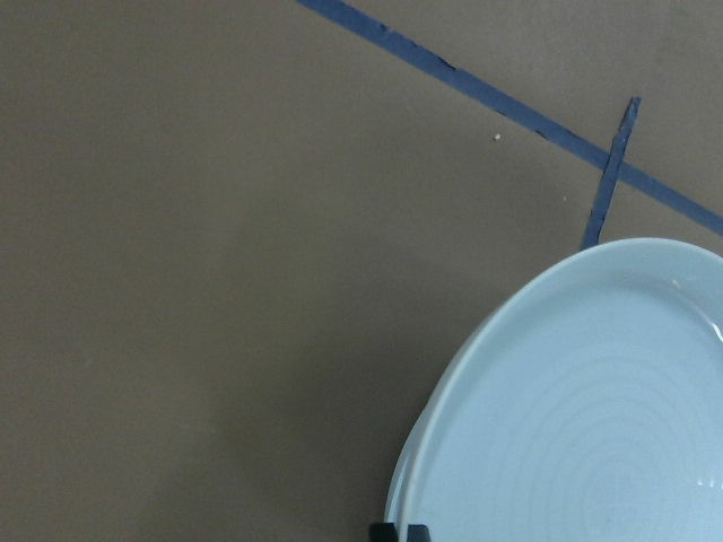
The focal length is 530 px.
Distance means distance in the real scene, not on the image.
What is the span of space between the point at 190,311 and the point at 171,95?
0.081 metres

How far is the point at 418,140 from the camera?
0.768 feet

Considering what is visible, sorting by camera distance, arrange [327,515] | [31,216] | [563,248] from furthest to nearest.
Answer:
[563,248] → [327,515] → [31,216]

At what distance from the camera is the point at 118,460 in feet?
0.628

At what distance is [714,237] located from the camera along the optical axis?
1.003 ft

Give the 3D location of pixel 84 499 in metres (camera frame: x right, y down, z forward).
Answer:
(-0.098, 0.077, 0.187)

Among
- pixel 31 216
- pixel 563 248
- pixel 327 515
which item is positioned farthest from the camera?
pixel 563 248

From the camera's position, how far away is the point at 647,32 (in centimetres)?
28.3

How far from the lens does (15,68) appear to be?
179mm

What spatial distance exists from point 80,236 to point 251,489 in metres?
0.114

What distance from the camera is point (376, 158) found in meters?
0.227

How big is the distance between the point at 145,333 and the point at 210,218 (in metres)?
0.049

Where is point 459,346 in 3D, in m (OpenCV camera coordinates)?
(0.045, 0.030, 0.243)

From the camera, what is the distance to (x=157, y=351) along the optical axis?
0.196 metres

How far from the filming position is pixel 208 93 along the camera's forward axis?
0.202 metres

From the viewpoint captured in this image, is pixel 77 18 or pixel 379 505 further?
pixel 379 505

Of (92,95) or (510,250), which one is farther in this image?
(510,250)

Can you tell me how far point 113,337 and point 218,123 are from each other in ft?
0.289

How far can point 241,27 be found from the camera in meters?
0.207

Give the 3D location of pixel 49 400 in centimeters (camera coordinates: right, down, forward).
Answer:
(-10.8, 4.1, 18.3)

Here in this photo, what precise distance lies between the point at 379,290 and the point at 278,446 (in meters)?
0.076

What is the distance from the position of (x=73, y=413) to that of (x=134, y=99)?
0.374ft
